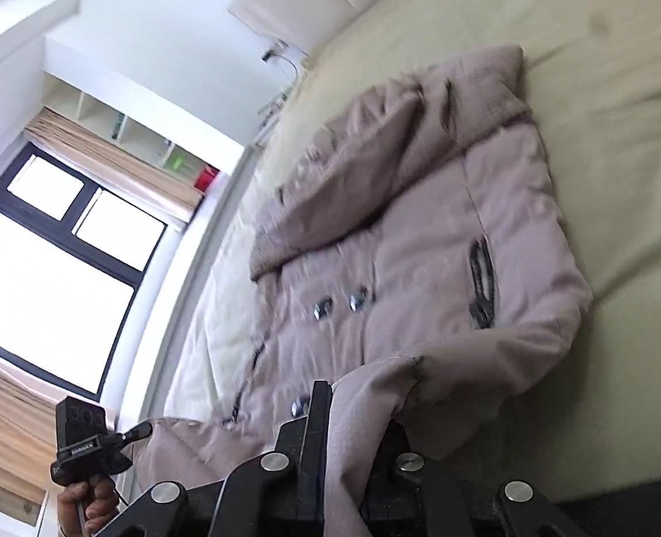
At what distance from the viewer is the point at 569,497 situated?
13.7 cm

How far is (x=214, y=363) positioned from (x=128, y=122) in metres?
2.360

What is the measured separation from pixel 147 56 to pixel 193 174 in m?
1.021

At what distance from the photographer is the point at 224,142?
216.0cm

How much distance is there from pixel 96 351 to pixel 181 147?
5.072 ft

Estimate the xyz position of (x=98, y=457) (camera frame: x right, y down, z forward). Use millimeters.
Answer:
(-281, 214, 314)

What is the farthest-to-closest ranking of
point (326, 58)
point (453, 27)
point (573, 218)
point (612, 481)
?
point (326, 58) > point (453, 27) > point (573, 218) > point (612, 481)

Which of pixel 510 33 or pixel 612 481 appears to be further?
pixel 510 33

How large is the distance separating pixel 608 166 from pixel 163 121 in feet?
7.977

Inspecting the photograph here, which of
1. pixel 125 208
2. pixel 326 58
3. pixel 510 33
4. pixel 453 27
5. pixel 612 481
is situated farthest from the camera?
pixel 125 208

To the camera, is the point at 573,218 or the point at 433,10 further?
the point at 433,10

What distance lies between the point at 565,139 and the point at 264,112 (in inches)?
86.21

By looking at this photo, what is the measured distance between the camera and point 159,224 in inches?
102.79

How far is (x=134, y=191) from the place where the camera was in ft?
7.669

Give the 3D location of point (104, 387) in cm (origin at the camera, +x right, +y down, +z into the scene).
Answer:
(-155.2, 76.0, 197.7)

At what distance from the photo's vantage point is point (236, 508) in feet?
0.193

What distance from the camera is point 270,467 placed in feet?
0.241

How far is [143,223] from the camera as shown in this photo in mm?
2527

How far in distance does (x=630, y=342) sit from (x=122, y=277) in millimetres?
2769

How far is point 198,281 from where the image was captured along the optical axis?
5.429 feet

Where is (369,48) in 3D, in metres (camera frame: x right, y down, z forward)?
(0.113, -0.675, 0.936)

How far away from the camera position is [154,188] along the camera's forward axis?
2401 millimetres

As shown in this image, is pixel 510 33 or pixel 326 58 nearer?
pixel 510 33
